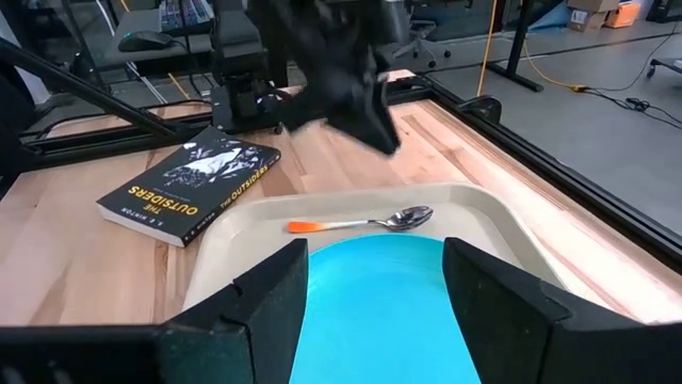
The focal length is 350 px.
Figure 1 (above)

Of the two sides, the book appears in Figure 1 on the left.
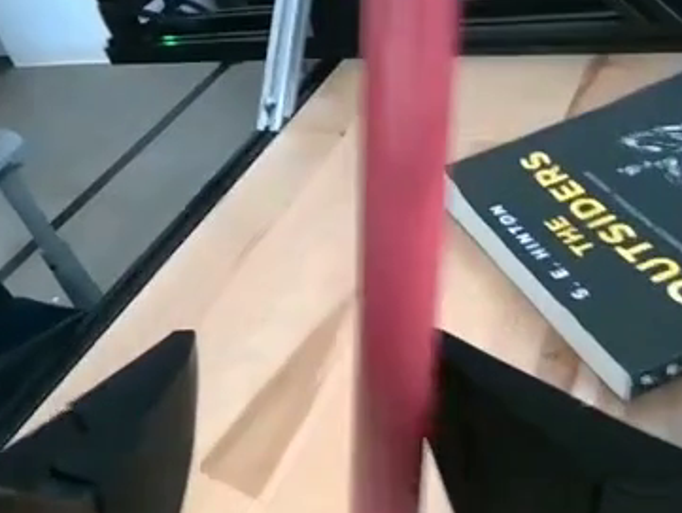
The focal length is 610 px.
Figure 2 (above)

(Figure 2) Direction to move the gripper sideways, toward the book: right.
